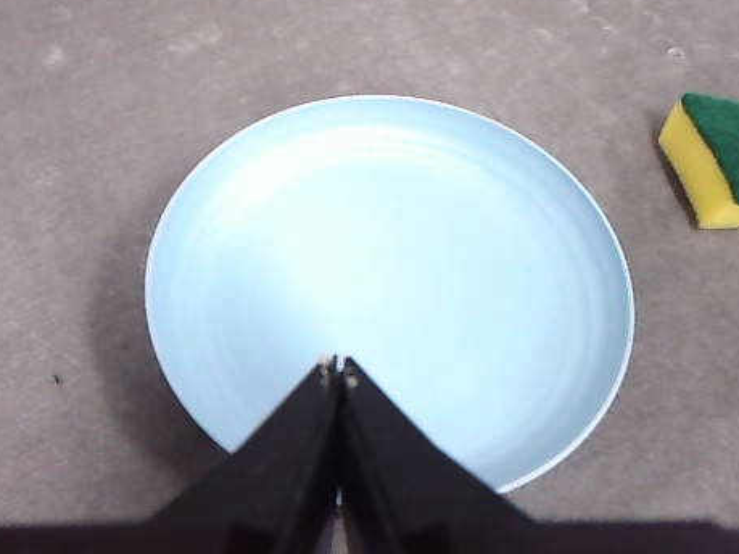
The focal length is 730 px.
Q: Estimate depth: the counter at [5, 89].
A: 38.1 centimeters
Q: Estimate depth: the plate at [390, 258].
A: 33.6 centimeters
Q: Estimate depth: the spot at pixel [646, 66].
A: 42.9 centimeters
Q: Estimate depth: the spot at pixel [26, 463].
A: 27.8 centimeters
